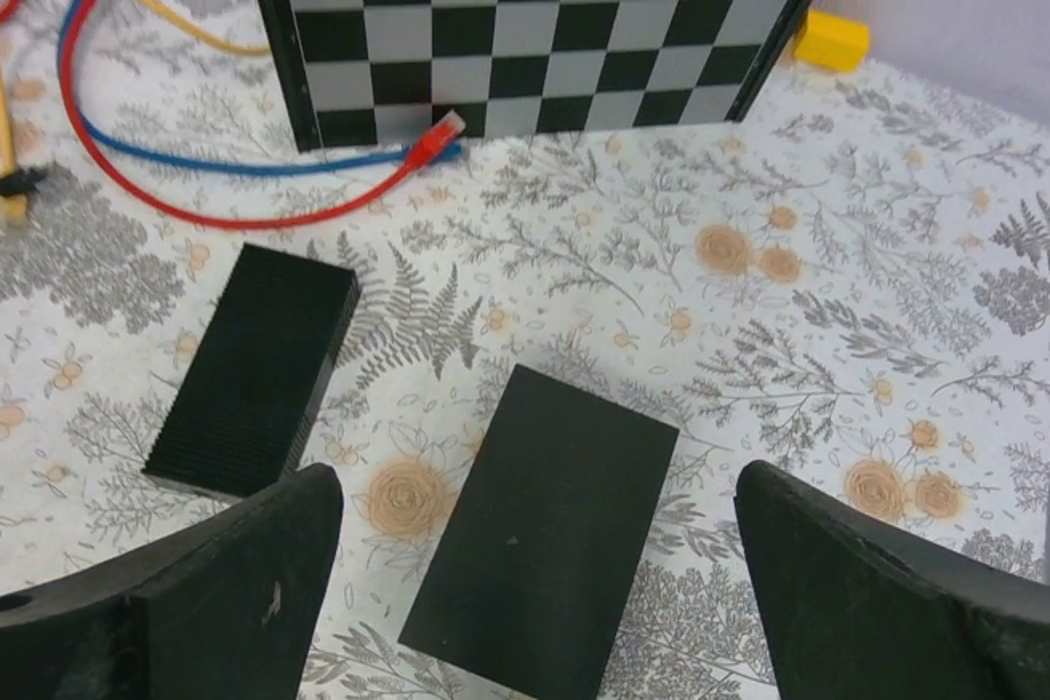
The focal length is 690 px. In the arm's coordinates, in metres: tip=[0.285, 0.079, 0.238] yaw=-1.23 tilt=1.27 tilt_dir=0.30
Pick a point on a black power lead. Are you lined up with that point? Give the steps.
Black power lead: at (18, 183)
Where the gripper would land if lowered straight down: (487, 589)
Error right in the picture ~ -0.272 m
Error up in the picture ~ 0.215 m
Picture right, in the arm's axes = (cos(yaw), sin(yaw)) = (cos(-1.23), sin(-1.23)) = (0.334, -0.942)
Picture up, in the arm's axes = (-sin(yaw), cos(yaw)) = (0.942, 0.334)
Move = error right * picture right + error up * picture up = -0.272 * (0.334, -0.942) + 0.215 * (0.942, 0.334) = (0.112, 0.328) m
New position = tip + move = (0.285, 0.079) + (0.112, 0.328) = (0.397, 0.407) m
Length of the move = sqrt(0.112**2 + 0.328**2) = 0.347 m
Lined up (within 0.02 m)? 0.347 >= 0.02, so no
